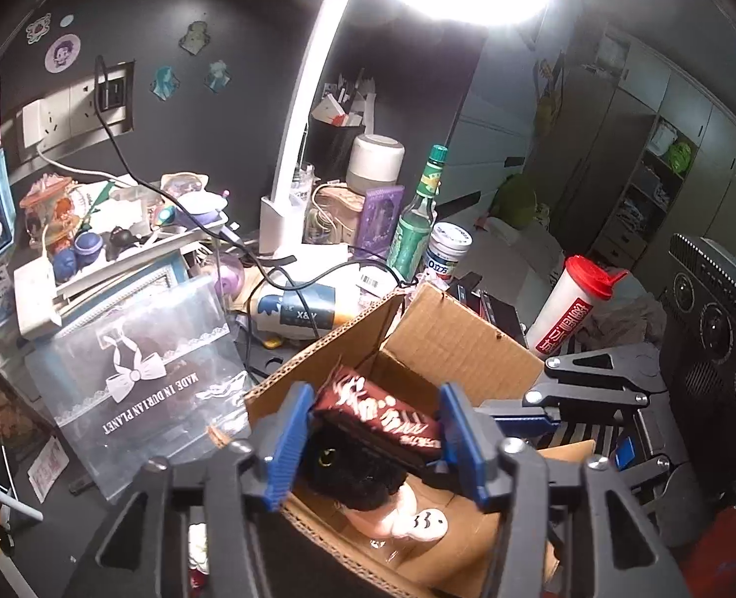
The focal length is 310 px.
What's the z-distance of the red-capped white tumbler seen at (571, 306) from the camera in inches? Answer in JSON. -> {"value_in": 14.9}
Is the green bottle seen at (417, 212) or is the open cardboard box seen at (457, 341) the farther one from the camera? Answer in JSON. -> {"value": "green bottle"}
how far the white desk lamp seen at (299, 138) from the dark red snack packet seen at (378, 410)
Report lengths in inches. Answer in JSON. -> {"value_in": 12.9}
how far away is the black plush toy seen at (348, 474) from the camera in this shot
Report lengths in inches. Answer in JSON. -> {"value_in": 8.5}
The white jar seen at (447, 252) from the green bottle seen at (417, 212), distance in inches? Answer in JSON. -> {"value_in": 5.0}
If I'm looking through this camera, how far away is point (538, 104) in inches? Answer in JSON. -> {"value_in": 58.6}
